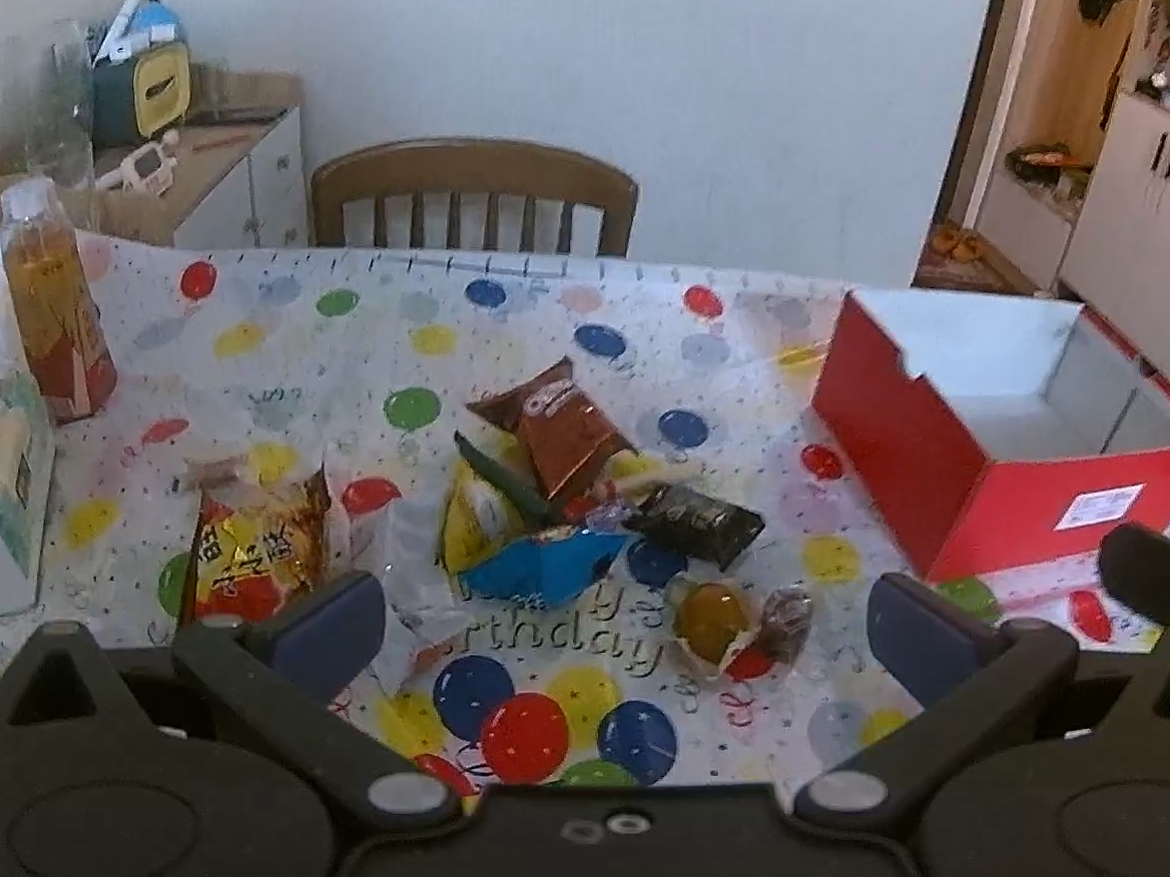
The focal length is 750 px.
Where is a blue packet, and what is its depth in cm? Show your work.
Pixel: (541, 565)
Opposite edges: (543, 533), (556, 608)
Apparent span = √((556 - 543)² + (608 - 533)²) = 76 px
Physical span ≈ 3.9 cm
Distance = focal length · physical span / apparent span = 750 · 3.9 / 76 = 38.5 cm
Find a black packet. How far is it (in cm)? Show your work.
Pixel: (695, 521)
Opposite edges: (639, 503), (750, 545)
Apparent span = √((750 - 639)² + (545 - 503)²) = 119 px
Physical span ≈ 7.2 cm
Distance = focal length · physical span / apparent span = 750 · 7.2 / 119 = 45.4 cm
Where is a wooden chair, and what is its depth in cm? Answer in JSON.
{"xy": [475, 170], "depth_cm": 93.9}
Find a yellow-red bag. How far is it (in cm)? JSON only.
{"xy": [263, 550], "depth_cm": 33.3}
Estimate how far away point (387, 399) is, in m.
0.52
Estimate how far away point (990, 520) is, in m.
0.41
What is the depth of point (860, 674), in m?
0.38
